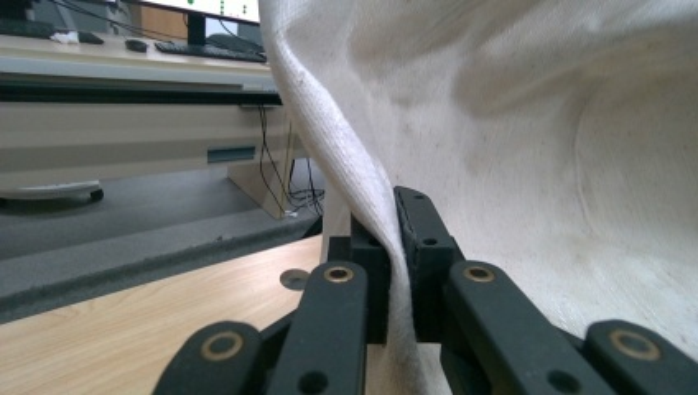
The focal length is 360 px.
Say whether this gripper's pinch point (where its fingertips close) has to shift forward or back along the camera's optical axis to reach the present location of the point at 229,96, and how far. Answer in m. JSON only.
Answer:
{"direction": "forward", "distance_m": 0.976}

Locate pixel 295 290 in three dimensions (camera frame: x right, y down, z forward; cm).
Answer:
(-7.2, 13.1, 49.7)

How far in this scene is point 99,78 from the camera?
101.0 cm

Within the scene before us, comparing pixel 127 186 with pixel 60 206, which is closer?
pixel 60 206

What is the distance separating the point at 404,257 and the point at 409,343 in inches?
0.76

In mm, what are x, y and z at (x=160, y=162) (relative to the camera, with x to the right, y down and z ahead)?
(-674, -125, 1279)

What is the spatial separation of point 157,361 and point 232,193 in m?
1.613

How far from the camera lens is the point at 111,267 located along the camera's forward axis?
1237 mm

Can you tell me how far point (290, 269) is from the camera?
21.21 inches

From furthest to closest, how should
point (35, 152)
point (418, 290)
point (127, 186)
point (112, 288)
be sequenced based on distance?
1. point (127, 186)
2. point (112, 288)
3. point (35, 152)
4. point (418, 290)

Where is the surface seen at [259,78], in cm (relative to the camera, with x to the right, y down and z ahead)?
(-33.3, -45.0, 134.7)

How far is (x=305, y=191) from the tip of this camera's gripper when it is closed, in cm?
173.3

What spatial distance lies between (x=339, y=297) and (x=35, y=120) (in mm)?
1309

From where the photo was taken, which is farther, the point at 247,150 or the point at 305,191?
the point at 305,191

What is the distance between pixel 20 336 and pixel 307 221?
140.2 centimetres

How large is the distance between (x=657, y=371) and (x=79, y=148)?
138.1cm

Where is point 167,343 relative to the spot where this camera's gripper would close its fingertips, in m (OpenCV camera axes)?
(-0.205, 0.151, 0.270)

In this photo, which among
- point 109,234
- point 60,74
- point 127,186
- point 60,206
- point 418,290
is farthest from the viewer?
point 127,186

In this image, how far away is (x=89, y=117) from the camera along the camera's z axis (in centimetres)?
108.2

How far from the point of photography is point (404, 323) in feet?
0.264

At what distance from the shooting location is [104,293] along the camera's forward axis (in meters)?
1.128

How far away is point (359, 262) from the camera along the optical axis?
81 millimetres

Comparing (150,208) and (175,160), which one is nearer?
(175,160)

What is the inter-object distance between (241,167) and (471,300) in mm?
1914

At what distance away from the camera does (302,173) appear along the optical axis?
1787mm

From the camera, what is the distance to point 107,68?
100.9 centimetres

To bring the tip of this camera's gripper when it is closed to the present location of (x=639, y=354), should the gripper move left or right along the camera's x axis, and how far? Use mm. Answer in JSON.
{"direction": "right", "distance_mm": 32}
